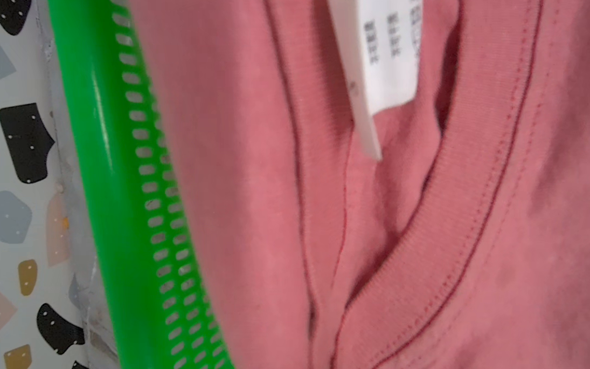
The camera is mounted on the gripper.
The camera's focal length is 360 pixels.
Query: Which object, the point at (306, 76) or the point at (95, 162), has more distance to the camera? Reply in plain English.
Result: The point at (95, 162) is the farther one.
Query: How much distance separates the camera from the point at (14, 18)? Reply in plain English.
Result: I'd say 288 millimetres.
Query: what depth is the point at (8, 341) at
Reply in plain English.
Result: Approximately 274 millimetres.
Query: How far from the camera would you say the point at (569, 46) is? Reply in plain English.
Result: The depth is 85 millimetres.
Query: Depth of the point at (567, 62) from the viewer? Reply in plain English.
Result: Its depth is about 85 millimetres.
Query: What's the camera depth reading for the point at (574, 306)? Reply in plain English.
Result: Looks like 95 millimetres.
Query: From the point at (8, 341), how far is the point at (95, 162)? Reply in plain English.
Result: 226 millimetres
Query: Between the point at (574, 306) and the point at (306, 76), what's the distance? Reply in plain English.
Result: Approximately 96 millimetres.
